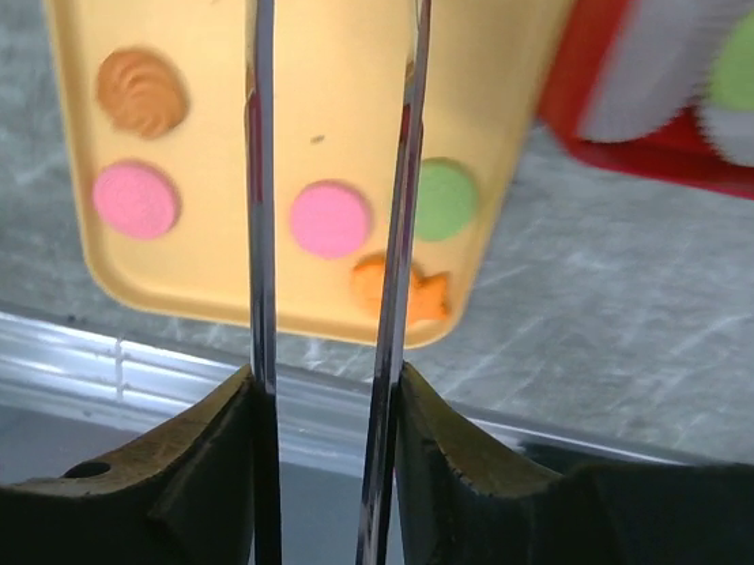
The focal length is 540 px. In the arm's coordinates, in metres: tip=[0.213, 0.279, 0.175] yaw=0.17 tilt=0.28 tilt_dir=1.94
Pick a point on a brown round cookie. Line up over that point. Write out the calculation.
Brown round cookie: at (139, 87)
Where the gripper would land: (358, 169)
Error right in the image ~ -0.101 m
Error up in the image ~ 0.044 m
Image right, in the arm's axes = (cos(yaw), sin(yaw)) = (cos(0.17), sin(0.17)) = (0.986, 0.169)
Image up, in the arm's axes = (-sin(yaw), cos(yaw)) = (-0.169, 0.986)
Move = error right * image right + error up * image up = -0.101 * (0.986, 0.169) + 0.044 * (-0.169, 0.986) = (-0.107, 0.026) m
Goal = tip + move = (0.213, 0.279) + (-0.107, 0.026) = (0.106, 0.305) m
Distance to move = sqrt((-0.107)**2 + 0.026**2) = 0.110 m
Lined up already (within 0.02 m)? 0.110 >= 0.02, so no
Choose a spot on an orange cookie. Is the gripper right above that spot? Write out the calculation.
Orange cookie: at (426, 302)
Where the gripper would land: (358, 169)
Error right in the image ~ 0.041 m
Error up in the image ~ -0.078 m
Image right, in the arm's axes = (cos(yaw), sin(yaw)) = (cos(0.17), sin(0.17)) = (0.986, 0.169)
Image up, in the arm's axes = (-sin(yaw), cos(yaw)) = (-0.169, 0.986)
Move = error right * image right + error up * image up = 0.041 * (0.986, 0.169) + (-0.078) * (-0.169, 0.986) = (0.054, -0.070) m
Goal = tip + move = (0.213, 0.279) + (0.054, -0.070) = (0.267, 0.209) m
Distance to move = sqrt(0.054**2 + (-0.070)**2) = 0.088 m
Lined up (within 0.02 m)? 0.088 >= 0.02, so no
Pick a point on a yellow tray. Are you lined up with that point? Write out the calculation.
Yellow tray: at (342, 42)
Where the gripper would land: (358, 169)
Error right in the image ~ -0.007 m
Error up in the image ~ 0.060 m
Image right, in the arm's axes = (cos(yaw), sin(yaw)) = (cos(0.17), sin(0.17)) = (0.986, 0.169)
Image up, in the arm's axes = (-sin(yaw), cos(yaw)) = (-0.169, 0.986)
Move = error right * image right + error up * image up = -0.007 * (0.986, 0.169) + 0.060 * (-0.169, 0.986) = (-0.017, 0.058) m
Goal = tip + move = (0.213, 0.279) + (-0.017, 0.058) = (0.196, 0.337) m
Distance to move = sqrt((-0.017)**2 + 0.058**2) = 0.060 m
Lined up (within 0.02 m)? 0.060 >= 0.02, so no
